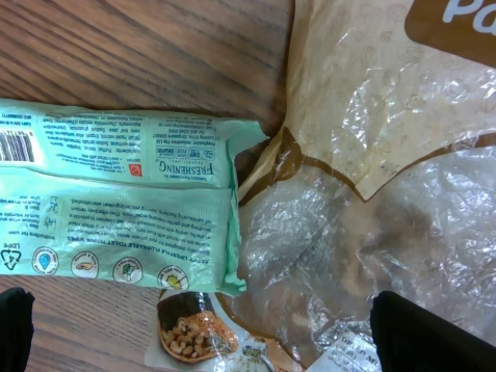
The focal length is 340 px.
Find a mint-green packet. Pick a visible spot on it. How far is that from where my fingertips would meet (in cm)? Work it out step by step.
Where the fingertips would meet: pixel (209, 307), depth: about 9.5 cm
Mint-green packet: pixel (110, 181), depth: about 13.3 cm
Ahead = object depth - fingertip depth = 13.3 - 9.5 = 3.8 cm
Right of the fingertips: about -3.9 cm
Down from the fingertips: about -3.6 cm
Distance = sqrt(ahead^2 + right^2 + down^2) = sqrt(3.8^2 + (-3.9)^2 + (-3.6)^2) = 6.5 cm
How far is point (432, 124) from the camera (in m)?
0.103
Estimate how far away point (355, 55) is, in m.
0.105
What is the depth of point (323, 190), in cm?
11.9
